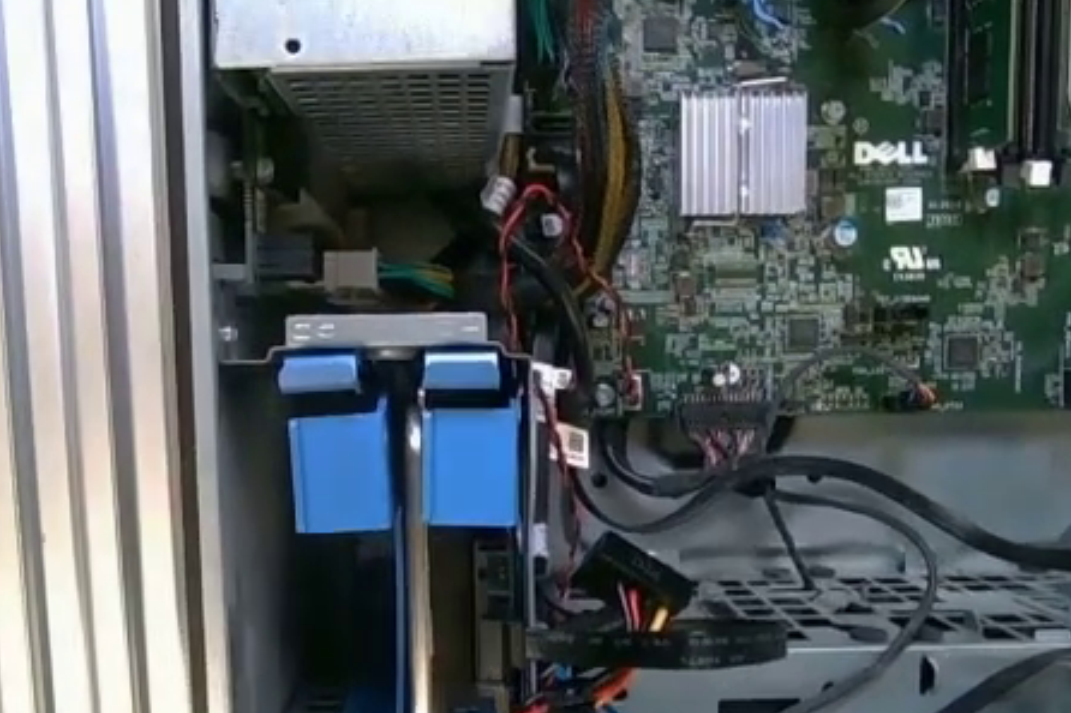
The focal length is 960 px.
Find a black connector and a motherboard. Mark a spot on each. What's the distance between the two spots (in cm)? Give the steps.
Black connector: pixel (618, 562), depth: about 20.8 cm
Motherboard: pixel (980, 234), depth: about 34.2 cm
Difference across the image: about 18.7 cm
Depth difference = 34.2 - 20.8 = 13.4 cm
Total distance = sqrt(difference across the image^2 + depth difference^2) = sqrt(18.7^2 + 13.4^2) = 23.0 cm
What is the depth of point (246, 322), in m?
0.21
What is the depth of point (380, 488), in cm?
21.3
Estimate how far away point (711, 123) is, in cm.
33.2
